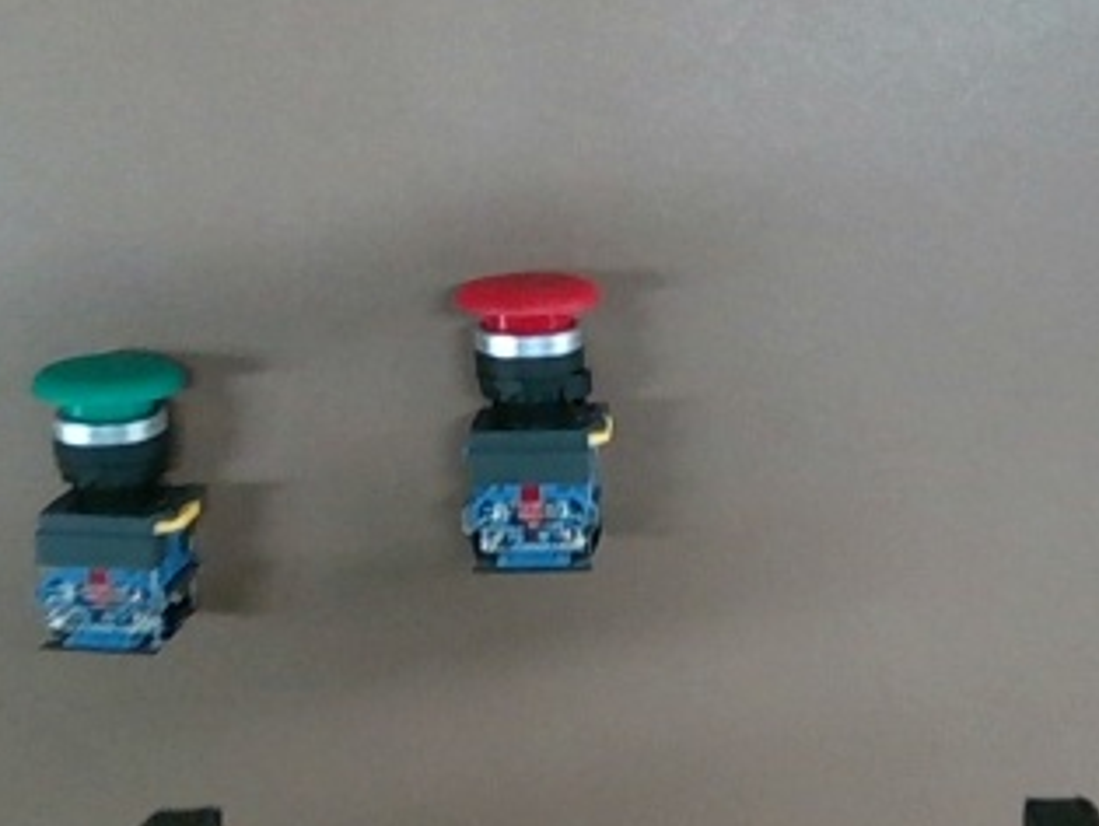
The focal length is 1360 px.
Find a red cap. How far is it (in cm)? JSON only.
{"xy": [523, 302], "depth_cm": 35.5}
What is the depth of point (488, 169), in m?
0.38
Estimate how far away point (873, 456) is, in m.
0.39
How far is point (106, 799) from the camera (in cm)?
40.6
